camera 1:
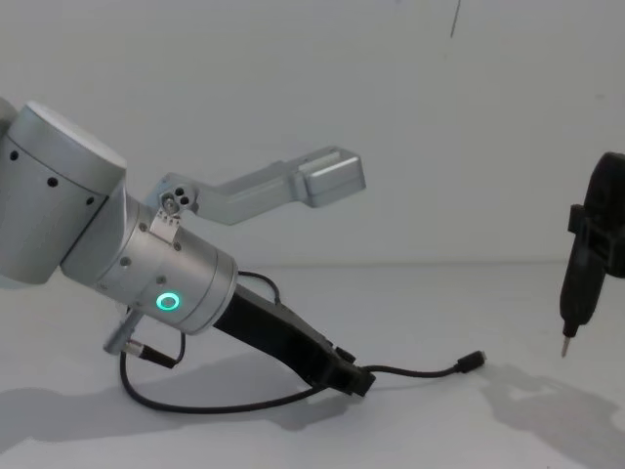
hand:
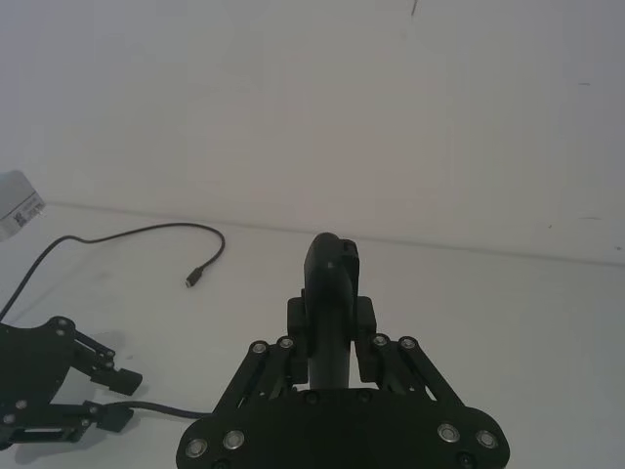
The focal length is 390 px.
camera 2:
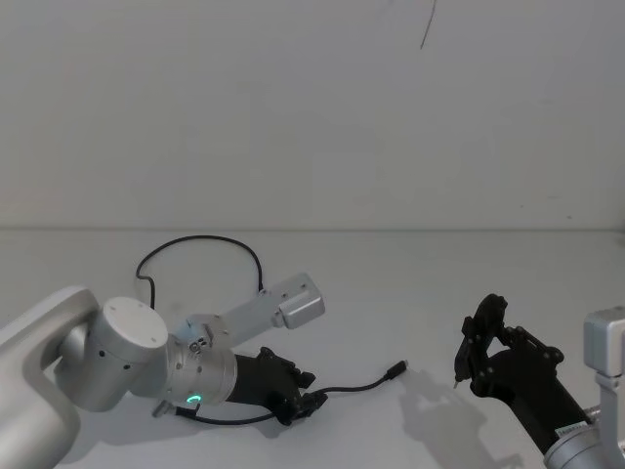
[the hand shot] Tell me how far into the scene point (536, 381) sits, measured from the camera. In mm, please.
360mm
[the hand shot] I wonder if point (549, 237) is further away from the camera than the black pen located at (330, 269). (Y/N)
Y
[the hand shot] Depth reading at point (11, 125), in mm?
635mm
